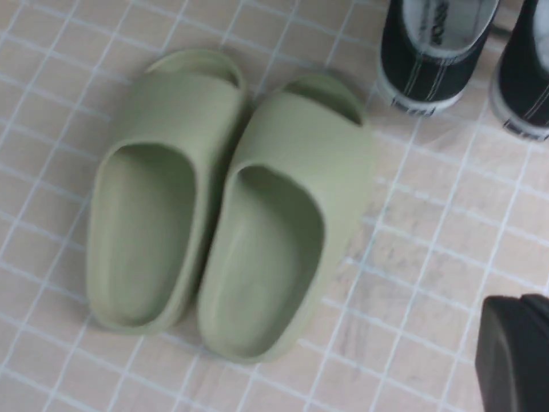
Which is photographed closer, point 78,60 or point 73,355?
point 73,355

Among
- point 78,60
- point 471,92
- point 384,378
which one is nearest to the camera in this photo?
point 384,378

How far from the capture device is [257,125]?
0.395 meters

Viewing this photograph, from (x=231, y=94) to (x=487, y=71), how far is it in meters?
0.227

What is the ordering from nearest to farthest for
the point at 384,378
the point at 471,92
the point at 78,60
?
the point at 384,378 → the point at 471,92 → the point at 78,60

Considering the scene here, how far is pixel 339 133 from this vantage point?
1.322 ft

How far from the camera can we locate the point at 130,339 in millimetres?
437

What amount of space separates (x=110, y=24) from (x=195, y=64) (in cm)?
10.2

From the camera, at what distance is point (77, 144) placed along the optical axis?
1.575 ft

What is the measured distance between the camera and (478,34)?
0.314m

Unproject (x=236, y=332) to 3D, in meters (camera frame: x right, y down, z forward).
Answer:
(-0.030, 0.100, 0.412)

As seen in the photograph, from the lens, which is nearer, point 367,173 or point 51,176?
point 367,173

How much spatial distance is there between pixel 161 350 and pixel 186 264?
8.3cm

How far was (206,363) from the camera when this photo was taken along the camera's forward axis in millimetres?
426

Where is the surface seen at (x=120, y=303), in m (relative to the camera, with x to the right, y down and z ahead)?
(-0.123, 0.078, 0.426)

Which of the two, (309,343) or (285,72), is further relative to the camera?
(285,72)

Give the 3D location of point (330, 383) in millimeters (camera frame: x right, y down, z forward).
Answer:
(45, 142, 411)

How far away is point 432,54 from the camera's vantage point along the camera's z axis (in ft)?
1.002

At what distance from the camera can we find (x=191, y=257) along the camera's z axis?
1.329ft

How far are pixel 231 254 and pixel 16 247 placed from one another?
0.636 feet

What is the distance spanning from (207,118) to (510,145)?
25.6 centimetres

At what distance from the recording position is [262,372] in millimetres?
419

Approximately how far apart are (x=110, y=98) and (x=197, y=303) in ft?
0.670
